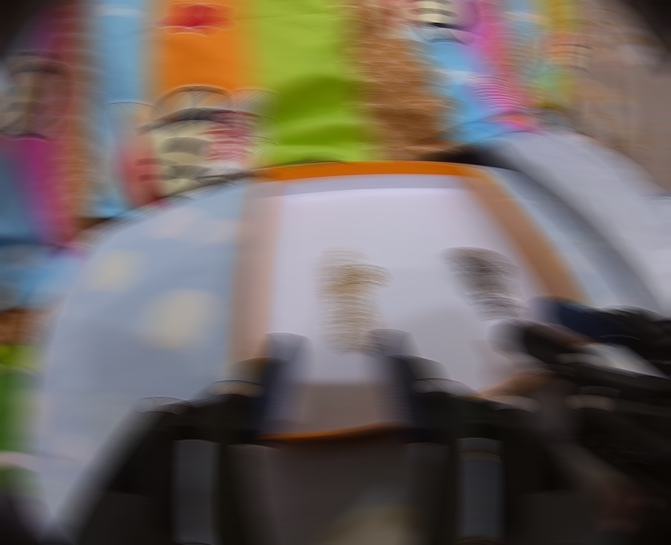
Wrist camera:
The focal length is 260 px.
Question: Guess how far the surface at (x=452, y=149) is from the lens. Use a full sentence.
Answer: The picture puts the surface at (x=452, y=149) at a depth of 32.6 centimeters.

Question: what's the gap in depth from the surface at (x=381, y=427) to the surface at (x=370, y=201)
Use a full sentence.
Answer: The depth gap between the surface at (x=381, y=427) and the farther surface at (x=370, y=201) is 13.4 centimeters.

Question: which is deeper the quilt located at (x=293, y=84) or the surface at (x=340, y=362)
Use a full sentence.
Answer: Of the quilt located at (x=293, y=84) and the surface at (x=340, y=362), the one with the larger depth is the quilt located at (x=293, y=84).

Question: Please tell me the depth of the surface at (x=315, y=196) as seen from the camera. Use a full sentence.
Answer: The camera sees the surface at (x=315, y=196) at a depth of 24.4 centimeters.

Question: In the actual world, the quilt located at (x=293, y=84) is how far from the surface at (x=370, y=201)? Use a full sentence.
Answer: In the real scene, the quilt located at (x=293, y=84) and the surface at (x=370, y=201) are separated by 19.7 centimeters, point to point.

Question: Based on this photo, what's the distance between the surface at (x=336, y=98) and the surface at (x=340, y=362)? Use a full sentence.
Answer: The segment joining the surface at (x=336, y=98) and the surface at (x=340, y=362) has a length of 32.9 centimeters.

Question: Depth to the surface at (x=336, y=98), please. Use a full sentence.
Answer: The surface at (x=336, y=98) appears at a camera distance of 29.6 centimeters.

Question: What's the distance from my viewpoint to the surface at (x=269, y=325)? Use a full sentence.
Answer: The picture puts the surface at (x=269, y=325) at a depth of 14.9 centimeters.

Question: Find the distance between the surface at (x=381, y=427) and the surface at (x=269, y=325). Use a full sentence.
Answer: The distance of the surface at (x=381, y=427) from the surface at (x=269, y=325) is about 8.7 centimeters.

